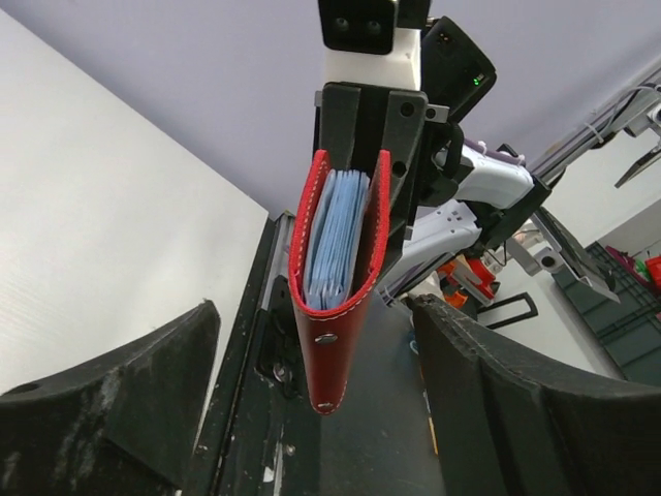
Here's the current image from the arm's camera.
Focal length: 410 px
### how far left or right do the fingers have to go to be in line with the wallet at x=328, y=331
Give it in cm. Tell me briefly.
Something like 0.5cm right.

